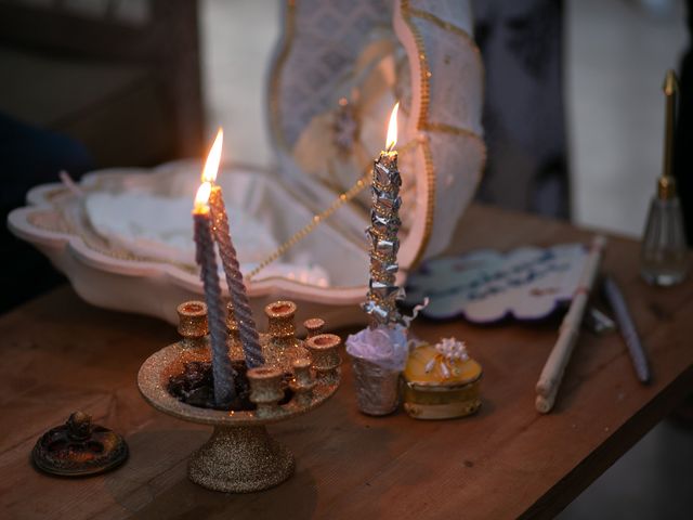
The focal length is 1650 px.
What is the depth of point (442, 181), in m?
1.377
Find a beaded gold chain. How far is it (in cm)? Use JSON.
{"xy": [321, 218], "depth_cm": 141.6}
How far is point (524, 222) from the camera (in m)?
1.707
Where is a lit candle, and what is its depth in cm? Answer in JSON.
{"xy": [231, 260], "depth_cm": 111.5}
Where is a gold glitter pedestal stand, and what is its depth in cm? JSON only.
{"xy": [244, 429], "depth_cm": 115.5}
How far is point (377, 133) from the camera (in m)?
1.517
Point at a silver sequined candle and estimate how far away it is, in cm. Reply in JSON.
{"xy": [212, 299], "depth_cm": 108.7}
